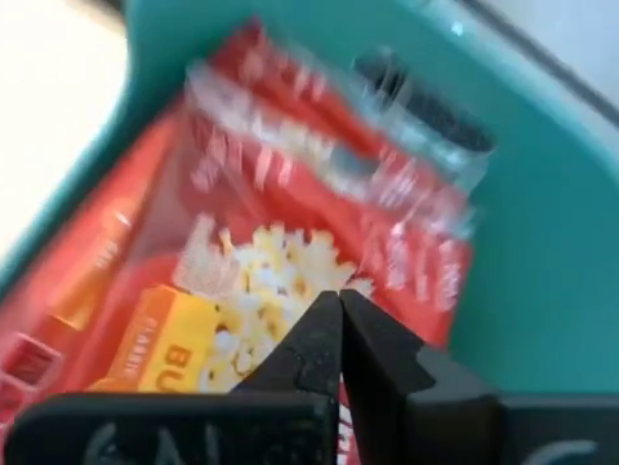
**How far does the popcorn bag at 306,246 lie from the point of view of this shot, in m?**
0.11 metres

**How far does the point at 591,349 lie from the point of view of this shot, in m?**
0.14 metres

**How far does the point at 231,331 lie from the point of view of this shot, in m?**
0.10 metres

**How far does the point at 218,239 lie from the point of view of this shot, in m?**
0.11 metres

